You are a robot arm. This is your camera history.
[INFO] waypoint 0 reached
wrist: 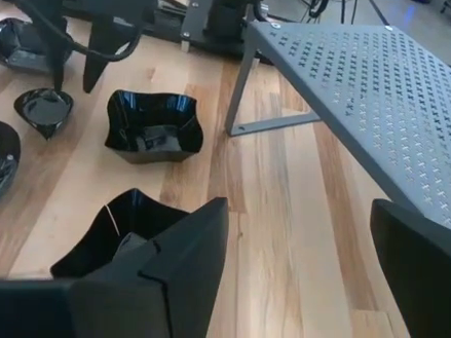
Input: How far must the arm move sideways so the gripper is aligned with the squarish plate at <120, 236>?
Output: left: 13.3 centimeters
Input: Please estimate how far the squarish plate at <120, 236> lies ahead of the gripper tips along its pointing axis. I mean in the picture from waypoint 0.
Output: 13.5 centimeters
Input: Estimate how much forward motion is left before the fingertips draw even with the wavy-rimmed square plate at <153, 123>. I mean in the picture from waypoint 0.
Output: 27.0 centimeters
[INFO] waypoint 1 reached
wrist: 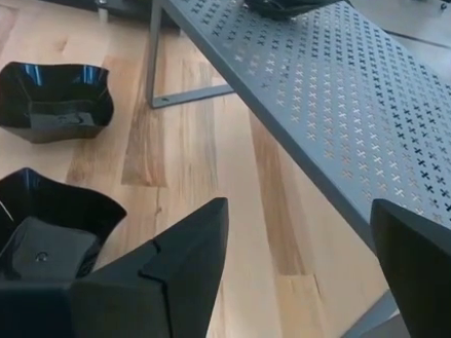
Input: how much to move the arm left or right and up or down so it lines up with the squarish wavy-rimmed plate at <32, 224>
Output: left: 19.0 centimeters, then down: 8.0 centimeters
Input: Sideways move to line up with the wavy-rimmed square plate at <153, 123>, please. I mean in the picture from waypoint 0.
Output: left: 14.2 centimeters
